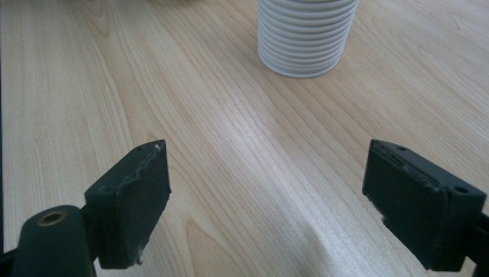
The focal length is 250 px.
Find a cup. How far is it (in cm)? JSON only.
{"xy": [305, 27], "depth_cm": 16.7}
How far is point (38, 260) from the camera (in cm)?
4.9
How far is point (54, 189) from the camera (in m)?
0.164
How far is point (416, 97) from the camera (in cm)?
18.8
